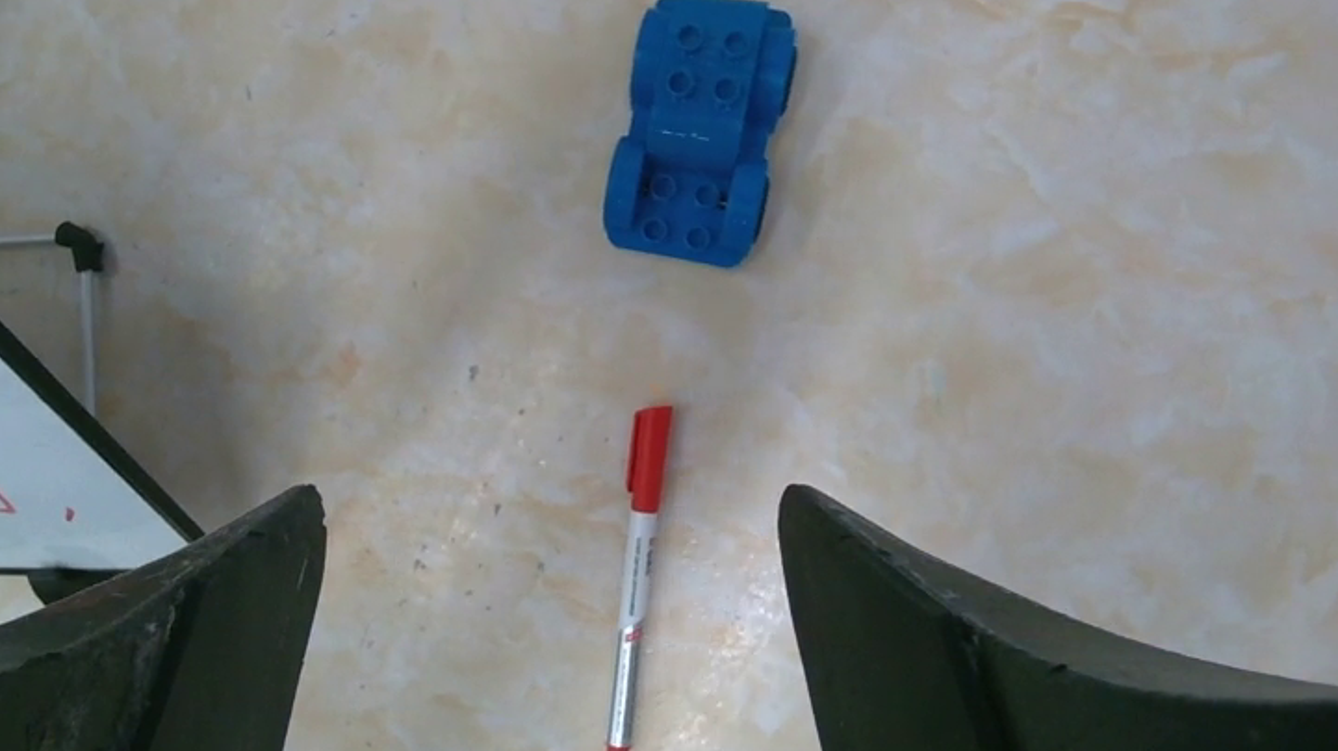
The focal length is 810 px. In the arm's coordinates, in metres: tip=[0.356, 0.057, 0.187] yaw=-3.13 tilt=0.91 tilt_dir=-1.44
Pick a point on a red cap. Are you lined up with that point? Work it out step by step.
Red cap: at (654, 420)
Going straight down, the gripper lands at: (627, 460)
Gap right in the image ≈ 0.011 m
Gap up in the image ≈ 0.016 m
Image right, in the arm's axes = (cos(yaw), sin(yaw)) = (cos(-3.13), sin(-3.13)) = (-1.000, -0.012)
Image up, in the arm's axes = (-sin(yaw), cos(yaw)) = (0.012, -1.000)
Move = gap right × image right + gap up × image up = 0.011 × (-1.000, -0.012) + 0.016 × (0.012, -1.000) = (-0.011, -0.016) m
New position = tip + move = (0.356, 0.057) + (-0.011, -0.016) = (0.345, 0.041) m
Distance to move = √((-0.011)² + (-0.016)²) = 0.019 m
Lined up (within 0.02 m)? 0.019 < 0.02, so yes
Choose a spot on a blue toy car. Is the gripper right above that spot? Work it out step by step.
Blue toy car: at (715, 45)
Going straight down, the gripper lands at: (627, 460)
Gap right in the image ≈ 0.034 m
Gap up in the image ≈ 0.146 m
Image right, in the arm's axes = (cos(yaw), sin(yaw)) = (cos(-3.13), sin(-3.13)) = (-1.000, -0.012)
Image up, in the arm's axes = (-sin(yaw), cos(yaw)) = (0.012, -1.000)
Move = gap right × image right + gap up × image up = 0.034 × (-1.000, -0.012) + 0.146 × (0.012, -1.000) = (-0.032, -0.146) m
New position = tip + move = (0.356, 0.057) + (-0.032, -0.146) = (0.324, -0.089) m
Distance to move = √((-0.032)² + (-0.146)²) = 0.149 m
Lined up (within 0.02 m)? 0.149 ≥ 0.02, so no
